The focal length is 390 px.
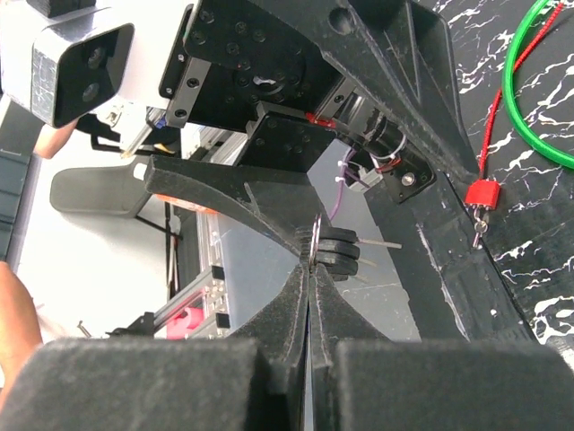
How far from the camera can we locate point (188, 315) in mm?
878

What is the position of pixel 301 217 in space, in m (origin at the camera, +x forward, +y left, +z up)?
(0.226, -0.009, -0.001)

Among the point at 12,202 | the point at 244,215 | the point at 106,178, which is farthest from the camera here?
the point at 106,178

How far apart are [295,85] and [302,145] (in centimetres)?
3.9

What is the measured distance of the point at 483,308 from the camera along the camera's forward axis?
0.43 meters

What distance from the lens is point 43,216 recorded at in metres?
2.21

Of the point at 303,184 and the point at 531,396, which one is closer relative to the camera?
the point at 531,396

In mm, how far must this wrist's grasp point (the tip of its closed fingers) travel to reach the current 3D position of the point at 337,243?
15

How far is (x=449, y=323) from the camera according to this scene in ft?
1.48

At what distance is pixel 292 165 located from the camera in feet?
0.79

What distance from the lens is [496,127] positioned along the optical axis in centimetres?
47.3

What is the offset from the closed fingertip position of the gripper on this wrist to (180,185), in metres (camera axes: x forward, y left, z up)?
(0.061, 0.065, 0.036)

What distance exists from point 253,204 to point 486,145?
1.255 ft

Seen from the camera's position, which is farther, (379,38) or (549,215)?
(549,215)

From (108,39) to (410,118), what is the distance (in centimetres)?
11.9

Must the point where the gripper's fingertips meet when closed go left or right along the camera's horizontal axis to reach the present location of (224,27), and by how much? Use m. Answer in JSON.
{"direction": "left", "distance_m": 0.034}

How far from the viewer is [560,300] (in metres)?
0.37

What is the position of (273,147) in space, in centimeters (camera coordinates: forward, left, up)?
(22.2, 0.7, 3.8)

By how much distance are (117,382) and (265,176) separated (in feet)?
0.67

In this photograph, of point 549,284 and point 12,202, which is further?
point 12,202

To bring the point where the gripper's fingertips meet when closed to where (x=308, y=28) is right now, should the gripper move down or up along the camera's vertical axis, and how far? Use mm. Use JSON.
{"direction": "up", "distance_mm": 88}

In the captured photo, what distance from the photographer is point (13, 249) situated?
201.8cm

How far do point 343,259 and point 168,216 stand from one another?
2.78 metres

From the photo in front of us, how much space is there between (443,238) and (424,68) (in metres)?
0.37

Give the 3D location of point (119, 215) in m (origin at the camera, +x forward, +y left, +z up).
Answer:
(2.440, 1.013, -0.003)

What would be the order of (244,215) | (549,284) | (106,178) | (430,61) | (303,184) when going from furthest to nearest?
1. (106,178)
2. (549,284)
3. (303,184)
4. (244,215)
5. (430,61)

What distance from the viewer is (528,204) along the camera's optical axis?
0.42m
